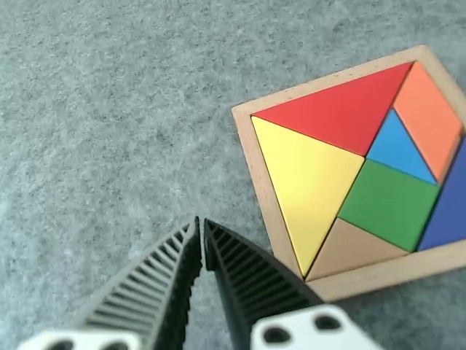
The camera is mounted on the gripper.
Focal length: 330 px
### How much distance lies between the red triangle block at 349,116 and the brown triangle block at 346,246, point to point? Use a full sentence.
In the real scene, the red triangle block at 349,116 and the brown triangle block at 346,246 are separated by 7.3 cm, point to point.

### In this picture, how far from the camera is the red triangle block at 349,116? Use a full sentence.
In this image, the depth of the red triangle block at 349,116 is roughly 18.4 cm.

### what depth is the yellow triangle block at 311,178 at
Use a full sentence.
Measured from the camera, the yellow triangle block at 311,178 is 17.4 cm away.

